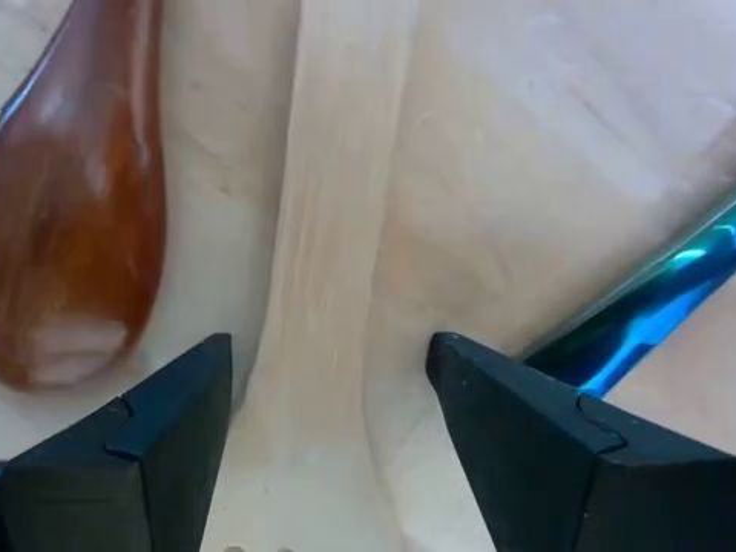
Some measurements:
I need to move sideways to line up with the teal-handled utensil at (670, 284), and the move is six centimetres right.
In the wrist camera view, aligning the jaws with the pale wooden utensil at (331, 230) takes a move of zero centimetres left and three centimetres up.
To point right at the teal-handled utensil at (670, 284), the image-frame shift for the gripper is up.
